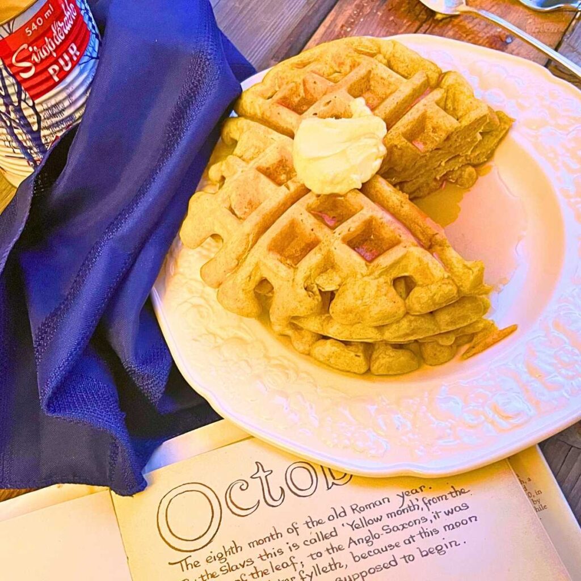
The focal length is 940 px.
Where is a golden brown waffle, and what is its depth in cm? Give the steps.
Location: (355, 236)
Edge pixels: (301, 55), (383, 373)
Size in pixels = √((383 - 301)² + (373 - 55)²) = 328 px
Actual size ≈ 16.9 cm
Depth = focal length × actual size / size in pixels = 940 × 16.9 / 328 = 48.4 cm
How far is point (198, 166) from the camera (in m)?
0.545
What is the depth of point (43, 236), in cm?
52.6
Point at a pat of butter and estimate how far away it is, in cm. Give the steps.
Location: (339, 150)
Edge pixels: (297, 175), (383, 122)
Size in pixels = √((383 - 297)² + (175 - 122)²) = 101 px
Actual size ≈ 5.1 cm
Depth = focal length × actual size / size in pixels = 940 × 5.1 / 101 = 47.5 cm
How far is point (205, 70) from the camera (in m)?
0.525
